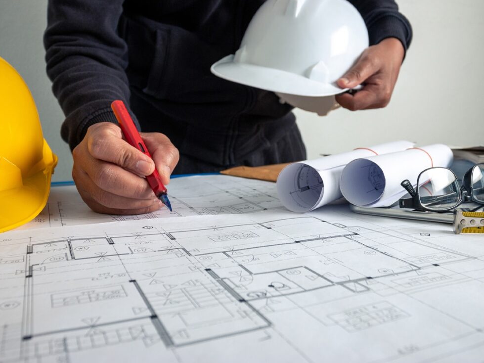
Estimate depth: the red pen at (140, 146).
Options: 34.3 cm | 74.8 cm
74.8 cm

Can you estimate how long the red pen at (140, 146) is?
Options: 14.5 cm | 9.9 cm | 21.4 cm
14.5 cm

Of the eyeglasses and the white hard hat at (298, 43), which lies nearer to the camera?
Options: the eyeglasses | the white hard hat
the eyeglasses

